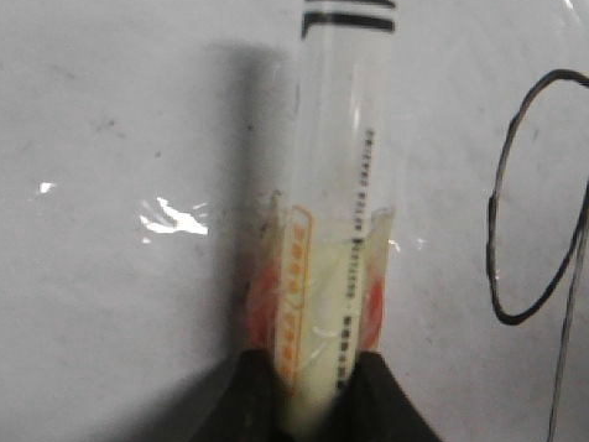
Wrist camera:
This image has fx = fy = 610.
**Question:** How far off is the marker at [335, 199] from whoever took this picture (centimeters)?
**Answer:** Seen from the camera, the marker at [335, 199] lies at a depth of 10 cm.

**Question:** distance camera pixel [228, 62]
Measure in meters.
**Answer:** The distance between the lens and pixel [228, 62] is 0.11 m.

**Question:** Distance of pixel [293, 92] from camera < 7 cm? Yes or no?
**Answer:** No.

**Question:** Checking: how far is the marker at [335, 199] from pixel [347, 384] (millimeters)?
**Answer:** Measured point to point, the marker at [335, 199] and pixel [347, 384] are 32 mm apart.

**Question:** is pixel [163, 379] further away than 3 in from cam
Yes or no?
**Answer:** Yes.

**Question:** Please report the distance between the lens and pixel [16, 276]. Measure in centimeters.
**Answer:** The z-distance from the camera to pixel [16, 276] is 10 cm.

